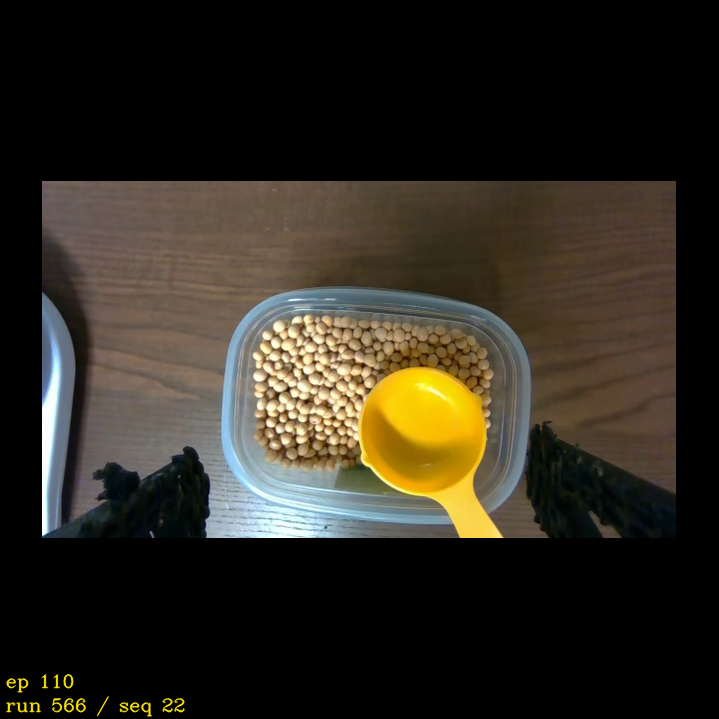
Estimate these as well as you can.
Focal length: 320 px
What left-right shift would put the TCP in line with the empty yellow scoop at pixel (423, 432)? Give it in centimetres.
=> 3.7 to the right
